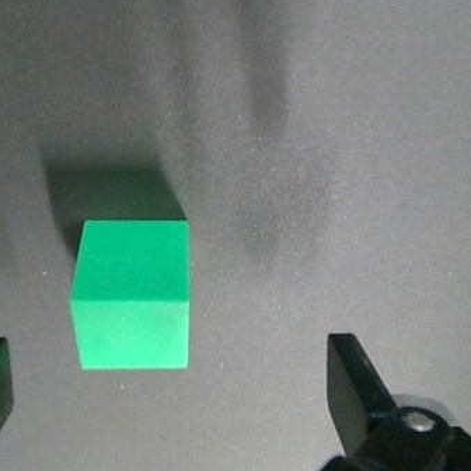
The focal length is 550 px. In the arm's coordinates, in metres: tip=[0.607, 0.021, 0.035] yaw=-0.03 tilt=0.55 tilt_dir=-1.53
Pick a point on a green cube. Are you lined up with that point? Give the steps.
Green cube: pixel (131, 300)
Going straight down, the gripper lands at: (170, 350)
Error right in the image ~ -0.011 m
Error up in the image ~ 0.022 m
Image right, in the arm's axes = (cos(yaw), sin(yaw)) = (cos(-0.03), sin(-0.03)) = (1.000, -0.030)
Image up, in the arm's axes = (-sin(yaw), cos(yaw)) = (0.030, 1.000)
Move = error right * image right + error up * image up = -0.011 * (1.000, -0.030) + 0.022 * (0.030, 1.000) = (-0.010, 0.022) m
New position = tip + move = (0.607, 0.021) + (-0.010, 0.022) = (0.597, 0.043) m
Distance to move = sqrt((-0.010)**2 + 0.022**2) = 0.024 m
Lined up (within 0.02 m)? 0.024 >= 0.02, so no
